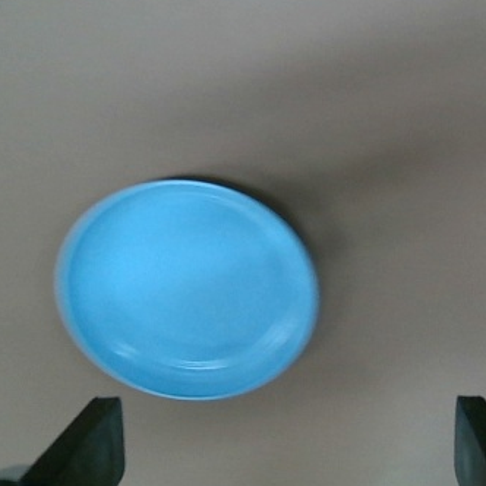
The gap between the jaw tips and the blue plate at (188, 289) is about 315 mm.
